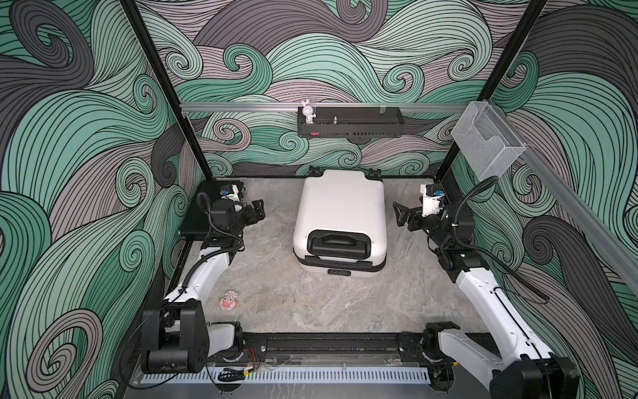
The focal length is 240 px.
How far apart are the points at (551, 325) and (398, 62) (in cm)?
93.9
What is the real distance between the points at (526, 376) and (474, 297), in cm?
15.1
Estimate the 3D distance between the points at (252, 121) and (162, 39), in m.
0.391
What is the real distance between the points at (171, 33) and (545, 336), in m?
1.487
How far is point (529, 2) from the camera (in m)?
0.729
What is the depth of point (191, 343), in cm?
40.5
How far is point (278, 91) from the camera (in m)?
0.948
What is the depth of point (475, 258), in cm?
55.3
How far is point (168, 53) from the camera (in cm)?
83.6
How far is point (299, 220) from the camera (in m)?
0.840
